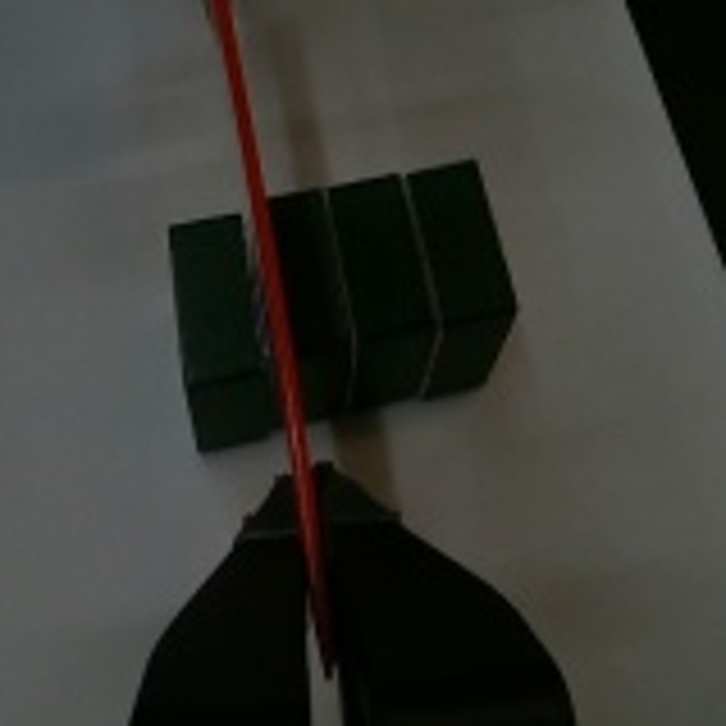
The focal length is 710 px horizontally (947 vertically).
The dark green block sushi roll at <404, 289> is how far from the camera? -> 16.1 cm
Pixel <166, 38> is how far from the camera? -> 21.7 cm
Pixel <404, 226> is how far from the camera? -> 16.6 cm
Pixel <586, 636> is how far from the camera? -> 17.5 cm
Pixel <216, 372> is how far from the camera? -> 15.3 cm
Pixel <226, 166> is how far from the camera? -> 20.6 cm
